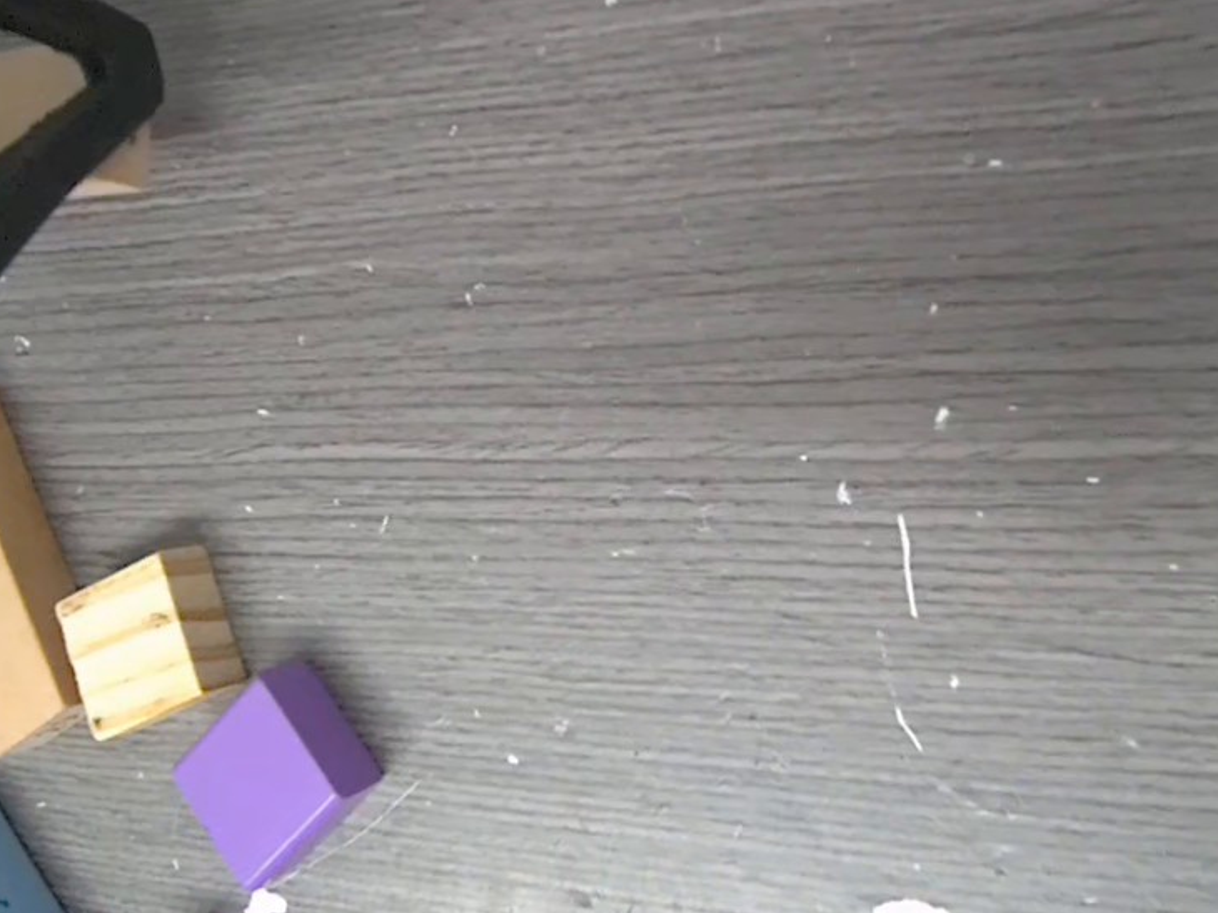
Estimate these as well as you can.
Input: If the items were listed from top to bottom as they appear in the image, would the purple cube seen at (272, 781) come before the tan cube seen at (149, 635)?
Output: no
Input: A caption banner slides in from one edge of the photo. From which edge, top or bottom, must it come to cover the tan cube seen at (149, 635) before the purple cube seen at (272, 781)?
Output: top
